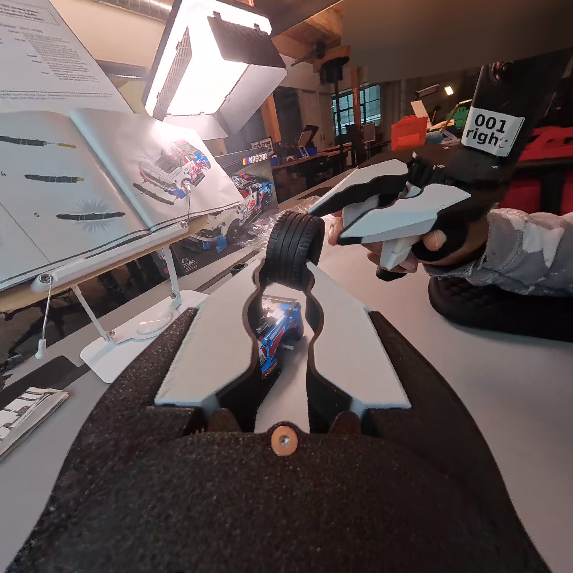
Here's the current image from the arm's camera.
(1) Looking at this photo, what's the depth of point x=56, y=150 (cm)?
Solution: Approximately 31.6cm.
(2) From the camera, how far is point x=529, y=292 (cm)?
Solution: Approximately 28.2cm.
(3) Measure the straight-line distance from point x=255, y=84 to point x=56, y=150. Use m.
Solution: Approximately 0.470m.
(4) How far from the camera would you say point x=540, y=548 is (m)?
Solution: Approximately 0.145m.
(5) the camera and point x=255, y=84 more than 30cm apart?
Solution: Yep.
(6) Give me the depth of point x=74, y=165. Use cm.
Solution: Approximately 32.4cm.
